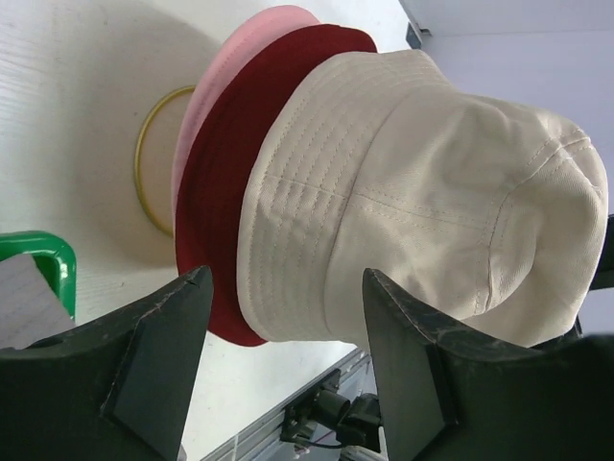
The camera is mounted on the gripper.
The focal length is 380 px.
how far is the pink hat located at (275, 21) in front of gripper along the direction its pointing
15.9 centimetres from the fingertips.
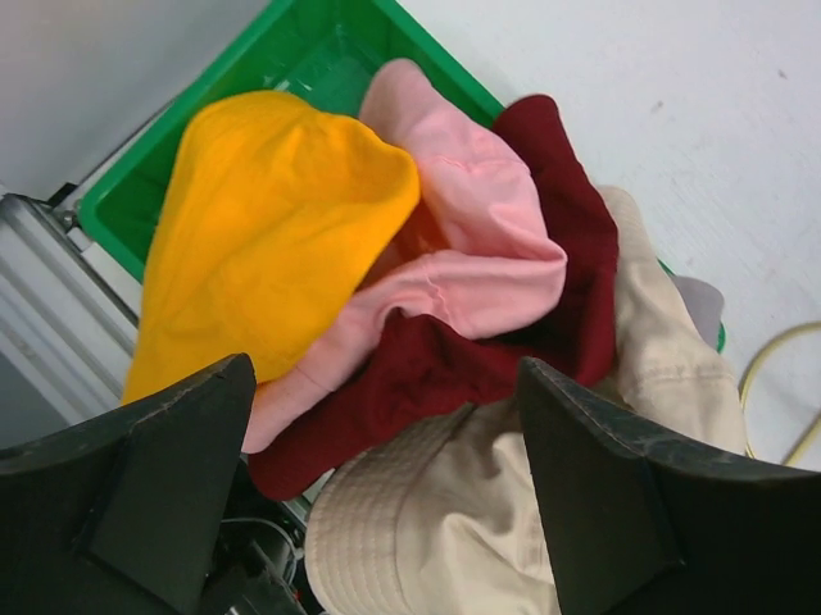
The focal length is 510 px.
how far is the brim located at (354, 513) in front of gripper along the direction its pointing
0.5 centimetres from the fingertips.
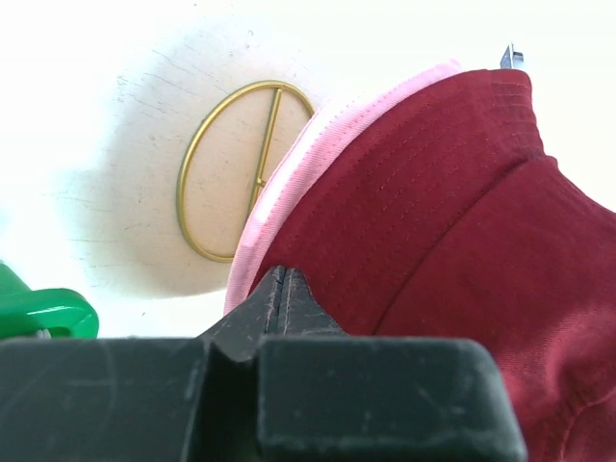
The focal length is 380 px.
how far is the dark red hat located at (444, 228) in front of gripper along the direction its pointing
0.7 centimetres from the fingertips.
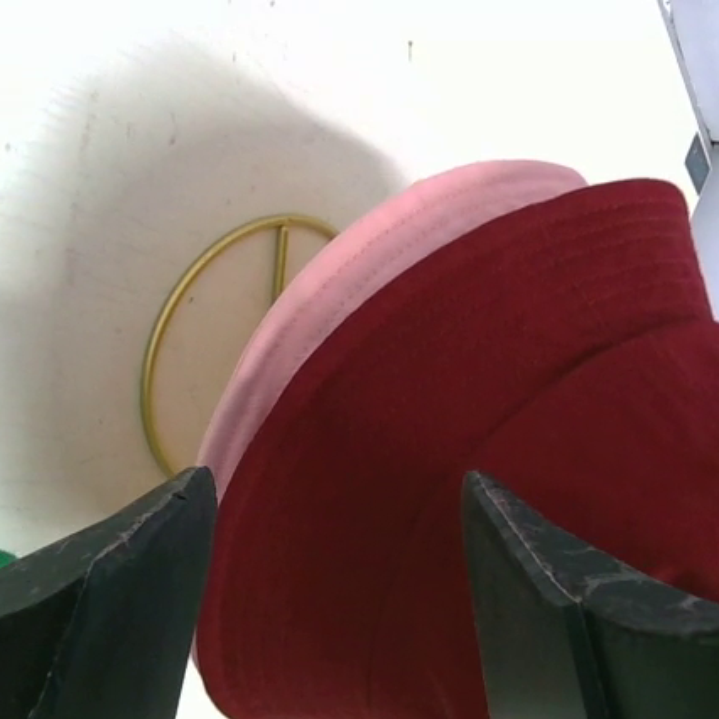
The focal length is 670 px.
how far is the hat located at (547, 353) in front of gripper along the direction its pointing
4.9 centimetres from the fingertips.
